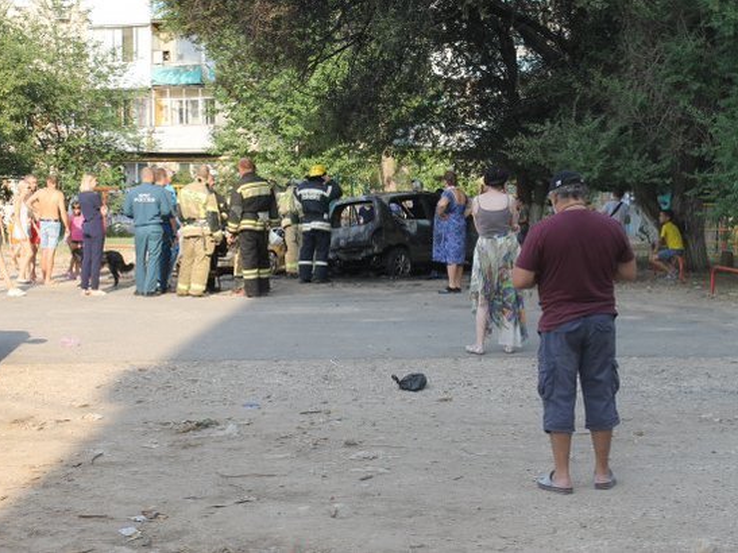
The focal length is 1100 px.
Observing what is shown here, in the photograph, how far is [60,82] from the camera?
43222 millimetres

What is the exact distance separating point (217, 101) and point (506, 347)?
39.2 metres

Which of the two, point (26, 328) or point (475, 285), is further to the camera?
point (26, 328)

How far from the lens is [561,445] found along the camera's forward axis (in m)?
5.99

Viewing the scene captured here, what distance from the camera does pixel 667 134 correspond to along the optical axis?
56.3 feet

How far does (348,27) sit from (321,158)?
15175 mm

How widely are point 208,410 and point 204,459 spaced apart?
156 centimetres

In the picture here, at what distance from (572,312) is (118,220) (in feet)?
135

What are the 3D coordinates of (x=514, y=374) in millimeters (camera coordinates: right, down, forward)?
(1287, 864, 9721)

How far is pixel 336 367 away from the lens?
33.2 feet

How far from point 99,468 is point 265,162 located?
123ft

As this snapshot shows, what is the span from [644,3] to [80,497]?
44.0 ft

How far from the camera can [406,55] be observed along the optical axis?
20.0 meters

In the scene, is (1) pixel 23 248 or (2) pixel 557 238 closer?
(2) pixel 557 238

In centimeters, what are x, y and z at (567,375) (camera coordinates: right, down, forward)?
(108, 54, 601)

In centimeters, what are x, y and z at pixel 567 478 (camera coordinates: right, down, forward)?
(109, 110, 603)

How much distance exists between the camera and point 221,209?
16.9 meters

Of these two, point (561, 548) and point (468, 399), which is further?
point (468, 399)

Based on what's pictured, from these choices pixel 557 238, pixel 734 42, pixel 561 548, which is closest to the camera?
pixel 561 548

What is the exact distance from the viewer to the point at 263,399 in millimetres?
8744

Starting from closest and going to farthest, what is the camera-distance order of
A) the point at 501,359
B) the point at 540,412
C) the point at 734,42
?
the point at 540,412
the point at 501,359
the point at 734,42

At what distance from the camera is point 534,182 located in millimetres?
22825

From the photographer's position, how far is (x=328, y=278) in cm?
1952
